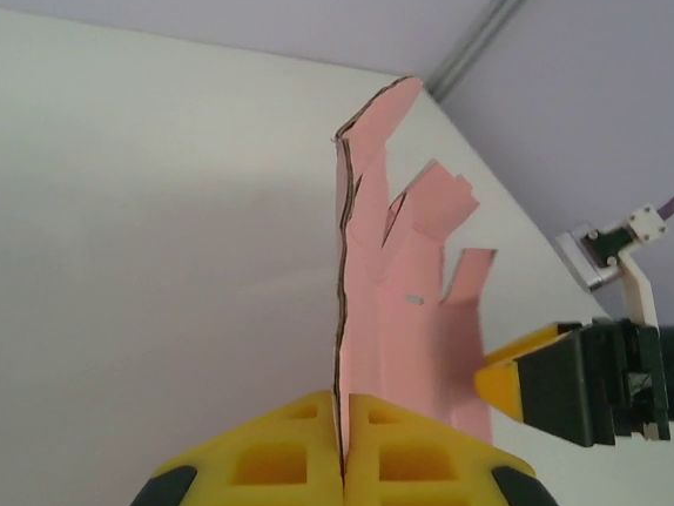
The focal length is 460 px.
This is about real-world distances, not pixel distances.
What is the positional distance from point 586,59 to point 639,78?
76 mm

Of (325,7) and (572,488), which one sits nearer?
(572,488)

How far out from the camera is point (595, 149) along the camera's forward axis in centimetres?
66.4

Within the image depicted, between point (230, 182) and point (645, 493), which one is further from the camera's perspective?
point (645, 493)

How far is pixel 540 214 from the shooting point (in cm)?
73.5

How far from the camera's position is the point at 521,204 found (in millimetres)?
749

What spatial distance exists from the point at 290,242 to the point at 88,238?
15.6cm

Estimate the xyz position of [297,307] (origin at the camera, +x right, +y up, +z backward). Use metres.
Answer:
(-0.030, -0.041, -0.354)

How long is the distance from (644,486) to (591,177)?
0.41 meters

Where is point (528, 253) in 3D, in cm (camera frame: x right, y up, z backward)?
(26.0, 0.0, -62.8)

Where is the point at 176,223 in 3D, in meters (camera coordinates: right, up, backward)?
(-0.118, 0.022, -0.336)

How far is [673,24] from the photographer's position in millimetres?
587

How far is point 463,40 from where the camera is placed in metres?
0.75

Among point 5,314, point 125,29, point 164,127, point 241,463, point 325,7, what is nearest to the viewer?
point 241,463

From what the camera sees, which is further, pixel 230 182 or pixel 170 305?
pixel 230 182

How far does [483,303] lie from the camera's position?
0.49 metres

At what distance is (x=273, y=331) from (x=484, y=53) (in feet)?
2.11

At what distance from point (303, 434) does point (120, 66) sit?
1.396 feet

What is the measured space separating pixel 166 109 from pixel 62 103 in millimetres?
84

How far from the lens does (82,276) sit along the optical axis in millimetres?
275

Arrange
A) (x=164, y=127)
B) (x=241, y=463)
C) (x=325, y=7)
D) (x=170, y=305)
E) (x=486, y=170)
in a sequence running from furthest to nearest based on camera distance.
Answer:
(x=486, y=170)
(x=325, y=7)
(x=164, y=127)
(x=170, y=305)
(x=241, y=463)

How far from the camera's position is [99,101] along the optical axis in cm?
36.3

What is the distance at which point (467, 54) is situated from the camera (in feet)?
2.48
